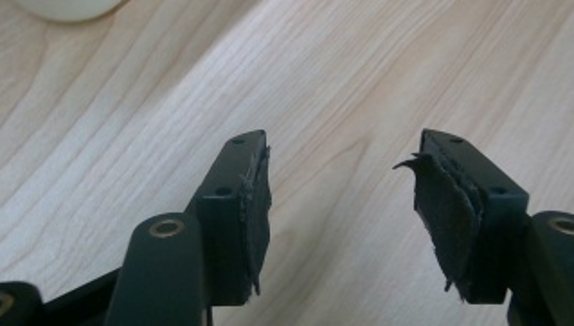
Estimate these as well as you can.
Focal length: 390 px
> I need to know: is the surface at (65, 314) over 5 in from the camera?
no
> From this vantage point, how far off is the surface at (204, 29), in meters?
0.17 m
